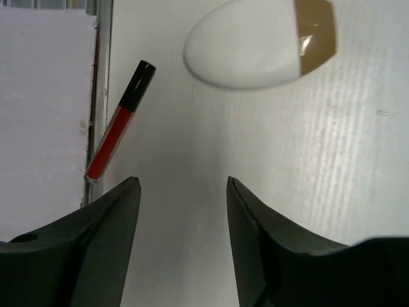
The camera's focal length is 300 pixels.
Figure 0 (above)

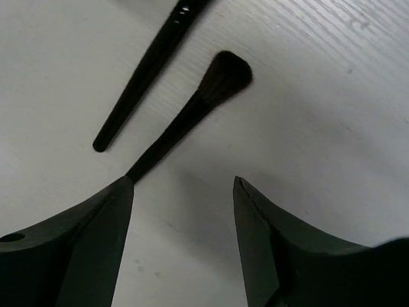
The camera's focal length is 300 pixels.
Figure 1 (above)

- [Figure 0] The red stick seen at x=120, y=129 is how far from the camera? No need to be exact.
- 230 mm
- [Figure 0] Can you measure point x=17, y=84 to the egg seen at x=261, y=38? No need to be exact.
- 201 mm
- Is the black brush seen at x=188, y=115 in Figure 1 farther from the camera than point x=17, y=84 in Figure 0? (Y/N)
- N
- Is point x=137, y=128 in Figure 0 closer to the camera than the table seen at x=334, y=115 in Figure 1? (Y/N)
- N
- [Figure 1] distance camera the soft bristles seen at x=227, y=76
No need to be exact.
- 174 mm
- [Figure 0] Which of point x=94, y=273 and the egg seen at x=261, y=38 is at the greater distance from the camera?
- the egg seen at x=261, y=38
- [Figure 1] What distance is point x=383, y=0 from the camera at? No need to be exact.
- 150 mm
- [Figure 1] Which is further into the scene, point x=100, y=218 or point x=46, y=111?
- point x=46, y=111
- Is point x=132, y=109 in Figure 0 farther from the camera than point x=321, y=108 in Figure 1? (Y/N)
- Y
